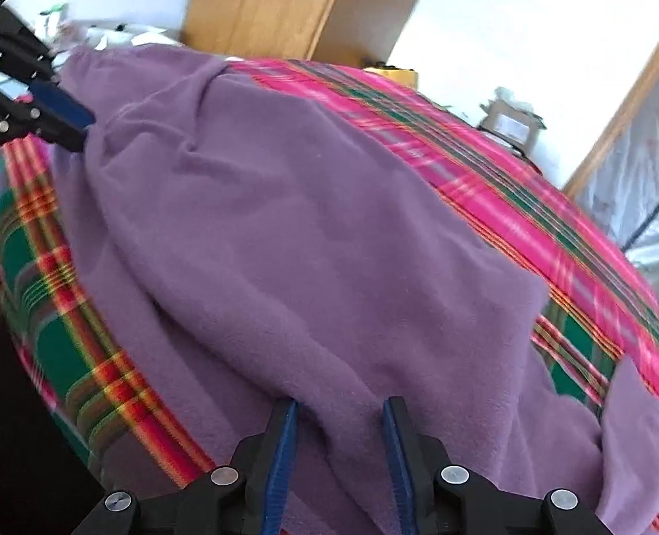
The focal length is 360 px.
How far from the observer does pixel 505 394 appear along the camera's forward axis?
10.8 centimetres

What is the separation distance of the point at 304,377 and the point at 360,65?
1.54m

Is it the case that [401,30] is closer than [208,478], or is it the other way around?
[208,478]

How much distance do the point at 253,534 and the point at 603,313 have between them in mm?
379

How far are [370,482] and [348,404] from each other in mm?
28

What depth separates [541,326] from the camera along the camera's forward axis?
22.8 centimetres

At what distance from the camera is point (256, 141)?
22.3 centimetres

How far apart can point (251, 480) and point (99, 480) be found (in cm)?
6.9

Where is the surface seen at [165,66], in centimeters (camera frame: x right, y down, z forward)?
(-16.5, -20.7, 29.7)

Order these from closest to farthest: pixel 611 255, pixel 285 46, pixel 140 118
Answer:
pixel 140 118, pixel 611 255, pixel 285 46

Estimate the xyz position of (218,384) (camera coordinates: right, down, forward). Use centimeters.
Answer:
(-4.0, 4.1, 12.0)

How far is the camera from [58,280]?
0.13m

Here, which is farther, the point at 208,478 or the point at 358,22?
the point at 358,22

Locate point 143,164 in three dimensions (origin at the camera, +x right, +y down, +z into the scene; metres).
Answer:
(-0.106, -0.062, 0.182)

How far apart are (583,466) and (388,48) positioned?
1692 millimetres

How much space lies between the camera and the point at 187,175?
190 millimetres

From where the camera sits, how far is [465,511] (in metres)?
0.06

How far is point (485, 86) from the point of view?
1272 mm

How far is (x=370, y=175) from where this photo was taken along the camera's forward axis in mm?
207

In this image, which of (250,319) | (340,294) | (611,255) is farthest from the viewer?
(611,255)

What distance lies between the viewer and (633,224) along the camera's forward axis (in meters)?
1.27

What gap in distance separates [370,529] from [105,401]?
103 millimetres
